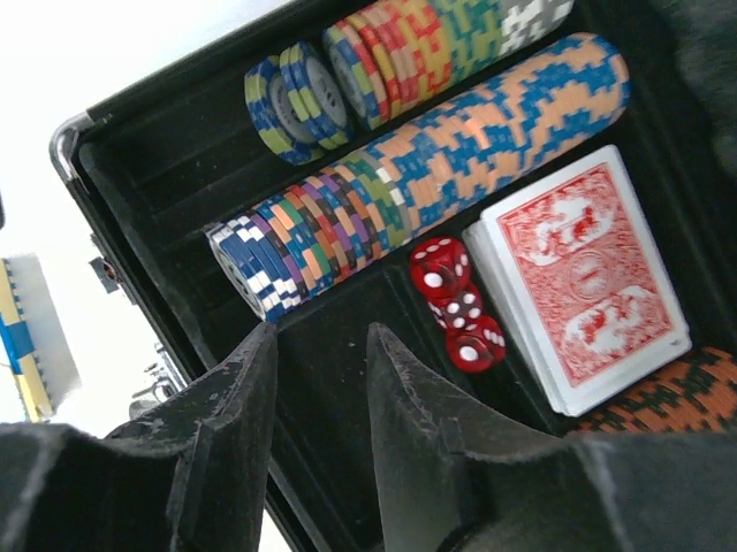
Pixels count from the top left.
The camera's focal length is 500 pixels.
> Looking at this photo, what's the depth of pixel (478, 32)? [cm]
17.8cm
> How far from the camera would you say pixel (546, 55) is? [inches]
7.5in
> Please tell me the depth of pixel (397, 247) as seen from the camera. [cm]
18.6cm
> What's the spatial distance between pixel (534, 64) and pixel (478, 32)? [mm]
26mm
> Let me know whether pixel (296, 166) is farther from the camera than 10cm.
Yep
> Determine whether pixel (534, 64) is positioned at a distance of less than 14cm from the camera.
Nope
